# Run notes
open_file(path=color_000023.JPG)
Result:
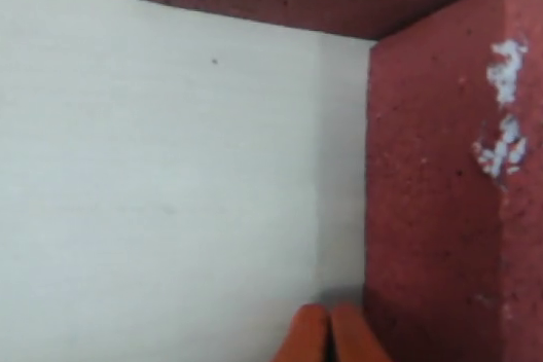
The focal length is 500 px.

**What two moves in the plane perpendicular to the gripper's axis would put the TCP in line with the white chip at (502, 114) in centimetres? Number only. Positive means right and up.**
(+3.0, +5.6)

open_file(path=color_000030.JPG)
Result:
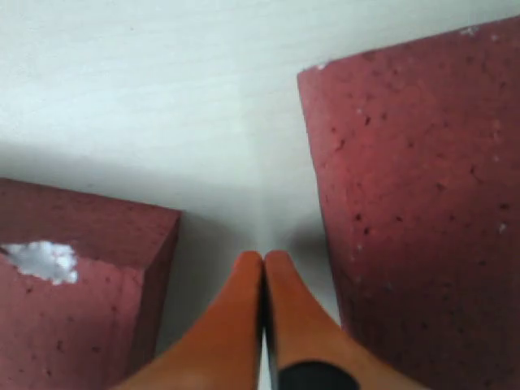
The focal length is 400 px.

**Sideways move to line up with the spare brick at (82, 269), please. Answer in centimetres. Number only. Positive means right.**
-4.4

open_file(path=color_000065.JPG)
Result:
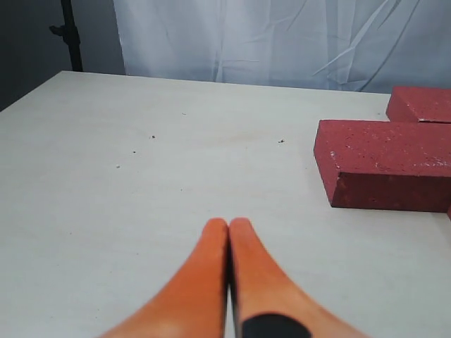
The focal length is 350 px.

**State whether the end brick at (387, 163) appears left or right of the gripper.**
right

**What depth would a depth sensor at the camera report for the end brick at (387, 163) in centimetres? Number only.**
37.7

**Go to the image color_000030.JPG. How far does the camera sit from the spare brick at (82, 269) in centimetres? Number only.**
9.6

